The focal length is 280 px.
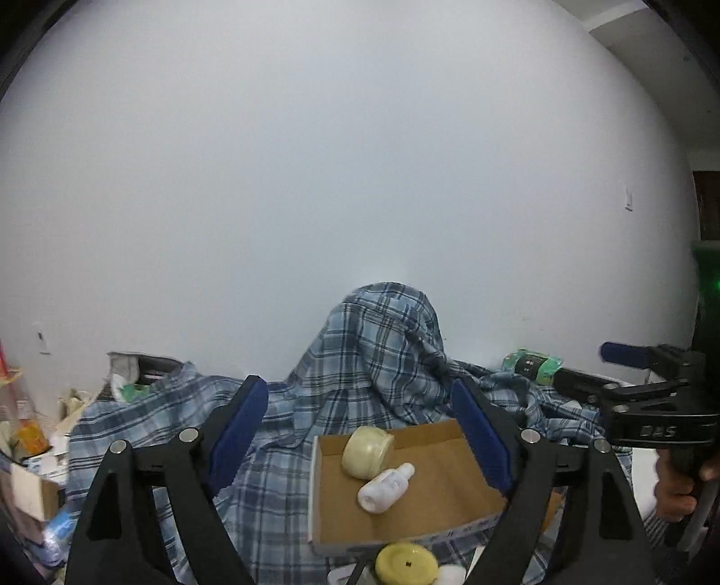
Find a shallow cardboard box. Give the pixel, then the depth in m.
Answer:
[432,503], 0.262 m

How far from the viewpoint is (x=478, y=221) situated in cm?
55.6

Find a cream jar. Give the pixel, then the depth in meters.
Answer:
(367, 452), 0.293 meters

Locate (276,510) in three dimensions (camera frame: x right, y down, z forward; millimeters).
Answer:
(-97, 244, 248)

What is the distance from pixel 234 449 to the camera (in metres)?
0.079

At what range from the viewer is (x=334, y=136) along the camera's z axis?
0.469 m

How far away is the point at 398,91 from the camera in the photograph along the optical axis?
0.466m

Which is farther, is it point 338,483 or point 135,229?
point 135,229

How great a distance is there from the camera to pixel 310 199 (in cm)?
48.7

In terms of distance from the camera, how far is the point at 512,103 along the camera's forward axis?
510 millimetres

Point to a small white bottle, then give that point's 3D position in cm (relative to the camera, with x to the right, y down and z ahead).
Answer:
(384, 488), at (2.8, 20.0, 25.1)

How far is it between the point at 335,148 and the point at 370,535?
611 millimetres

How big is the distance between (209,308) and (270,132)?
36.6cm

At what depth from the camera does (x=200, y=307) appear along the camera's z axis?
48.2 cm

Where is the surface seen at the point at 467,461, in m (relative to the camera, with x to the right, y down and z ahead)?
(0.154, 0.225, 0.326)

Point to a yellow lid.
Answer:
[406, 562]

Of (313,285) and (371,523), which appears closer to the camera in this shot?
(371,523)

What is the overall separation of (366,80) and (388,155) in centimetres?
19.0

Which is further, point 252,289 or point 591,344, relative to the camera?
point 591,344

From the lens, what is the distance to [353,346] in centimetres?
39.6

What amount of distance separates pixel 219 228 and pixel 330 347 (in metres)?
0.315
